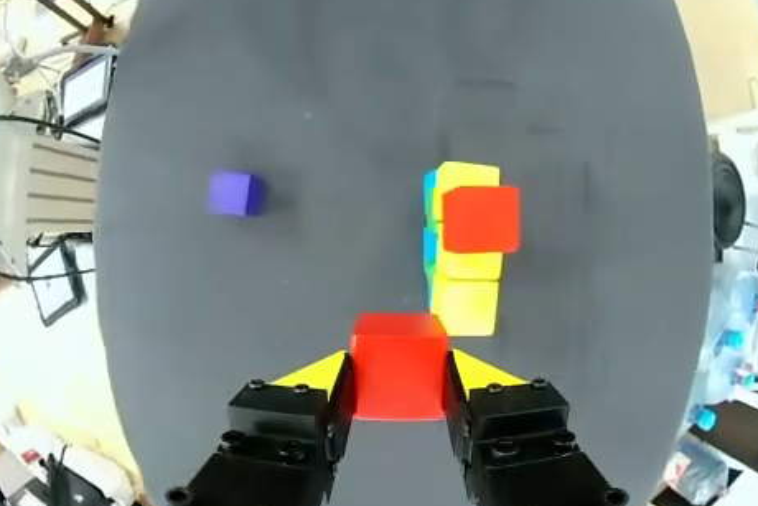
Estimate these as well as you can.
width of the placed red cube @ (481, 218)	3.6 centimeters.
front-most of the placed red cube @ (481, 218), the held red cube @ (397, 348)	The held red cube.
